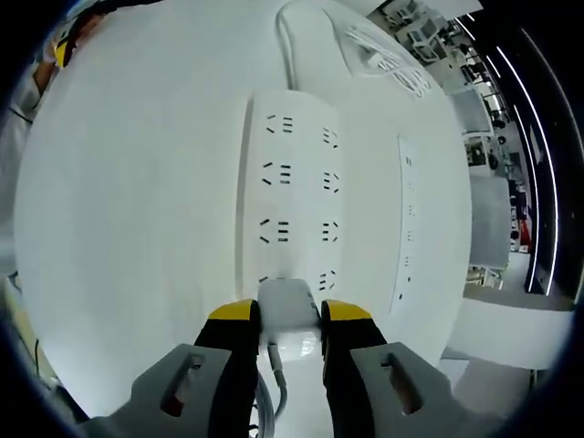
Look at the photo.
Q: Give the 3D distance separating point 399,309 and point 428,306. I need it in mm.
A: I get 156 millimetres.
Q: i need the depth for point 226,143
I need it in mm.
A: Somewhere near 162 millimetres.
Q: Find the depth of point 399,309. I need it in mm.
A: I'd estimate 281 millimetres.
